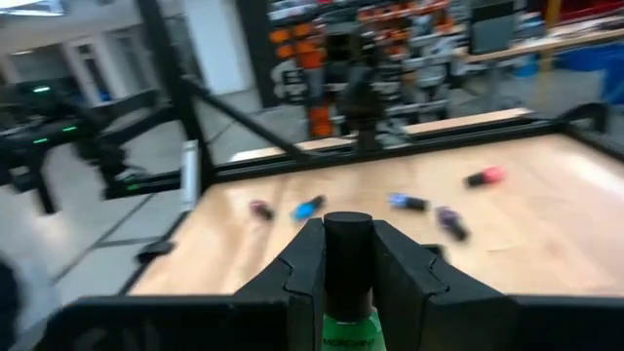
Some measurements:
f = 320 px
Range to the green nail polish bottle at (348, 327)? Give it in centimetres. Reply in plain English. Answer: The distance from the camera to the green nail polish bottle at (348, 327) is 9.1 centimetres.
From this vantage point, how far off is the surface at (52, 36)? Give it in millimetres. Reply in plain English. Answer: The range from the camera to the surface at (52, 36) is 4008 millimetres.
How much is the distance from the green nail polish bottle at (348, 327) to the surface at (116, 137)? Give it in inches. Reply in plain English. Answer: The distance of the green nail polish bottle at (348, 327) from the surface at (116, 137) is about 32.4 inches.
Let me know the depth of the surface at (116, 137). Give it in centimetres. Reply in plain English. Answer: From the lens, the surface at (116, 137) is about 74.8 centimetres away.
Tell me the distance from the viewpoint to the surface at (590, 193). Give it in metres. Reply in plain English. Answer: The camera sees the surface at (590, 193) at a depth of 0.427 metres.
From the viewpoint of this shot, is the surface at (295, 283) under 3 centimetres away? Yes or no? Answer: No
